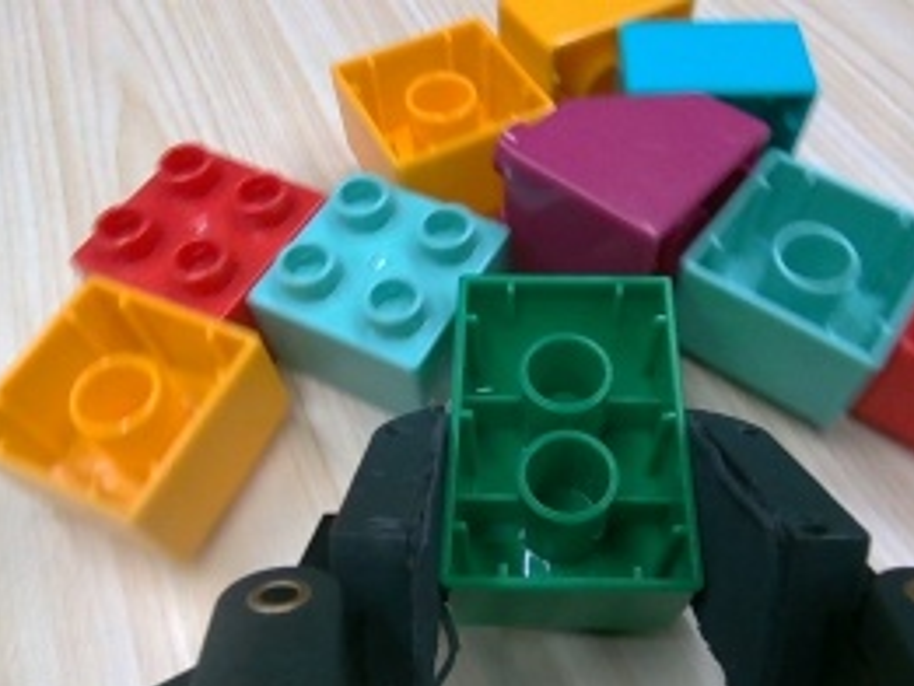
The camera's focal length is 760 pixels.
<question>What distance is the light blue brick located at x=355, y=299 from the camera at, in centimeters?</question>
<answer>11.9 cm.</answer>
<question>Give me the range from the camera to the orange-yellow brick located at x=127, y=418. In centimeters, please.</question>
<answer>11.7 cm.</answer>
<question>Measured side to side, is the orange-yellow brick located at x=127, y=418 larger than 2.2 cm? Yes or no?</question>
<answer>Yes.</answer>
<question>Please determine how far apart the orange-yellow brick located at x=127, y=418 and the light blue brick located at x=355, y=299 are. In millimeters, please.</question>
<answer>39 mm.</answer>
